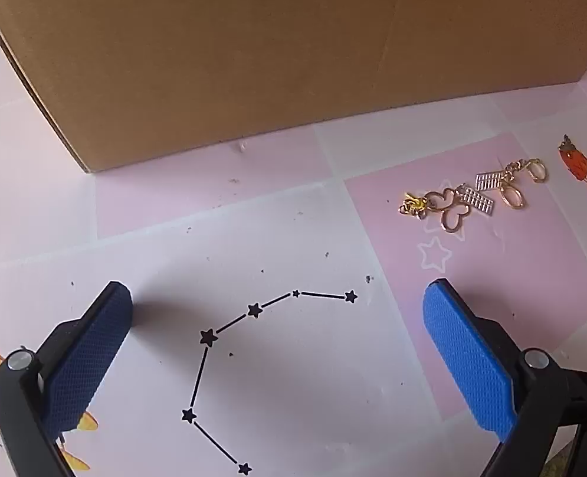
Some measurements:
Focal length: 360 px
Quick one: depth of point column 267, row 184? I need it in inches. 5.2 in.
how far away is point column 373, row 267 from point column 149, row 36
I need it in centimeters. 10.1 cm.
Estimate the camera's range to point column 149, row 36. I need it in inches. 3.3 in.
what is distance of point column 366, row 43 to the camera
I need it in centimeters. 10.8 cm.
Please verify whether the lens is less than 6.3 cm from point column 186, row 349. No.
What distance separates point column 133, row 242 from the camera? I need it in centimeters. 12.2 cm.
